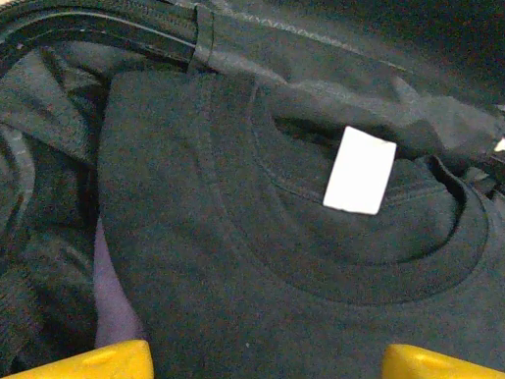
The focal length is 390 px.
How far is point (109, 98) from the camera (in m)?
0.171
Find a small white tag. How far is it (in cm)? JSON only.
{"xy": [361, 173], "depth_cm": 21.6}
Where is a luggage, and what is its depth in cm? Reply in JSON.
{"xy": [402, 63], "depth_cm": 22.7}
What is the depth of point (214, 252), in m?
0.171
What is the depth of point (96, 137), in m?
0.175
